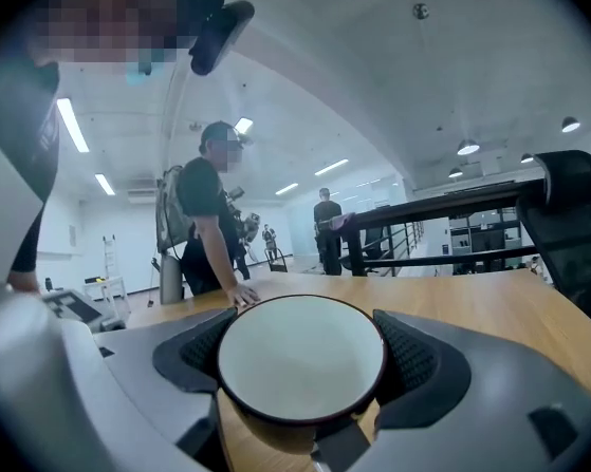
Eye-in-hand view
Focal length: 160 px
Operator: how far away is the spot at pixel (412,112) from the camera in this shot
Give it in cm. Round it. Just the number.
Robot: 232
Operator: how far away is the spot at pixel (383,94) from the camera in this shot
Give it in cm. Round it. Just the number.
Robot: 201
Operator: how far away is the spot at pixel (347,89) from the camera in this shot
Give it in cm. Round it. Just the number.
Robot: 115
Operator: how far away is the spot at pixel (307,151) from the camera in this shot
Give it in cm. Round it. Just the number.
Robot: 451
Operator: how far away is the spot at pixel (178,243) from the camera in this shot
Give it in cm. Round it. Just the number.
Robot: 65
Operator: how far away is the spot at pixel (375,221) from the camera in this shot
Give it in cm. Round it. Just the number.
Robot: 66
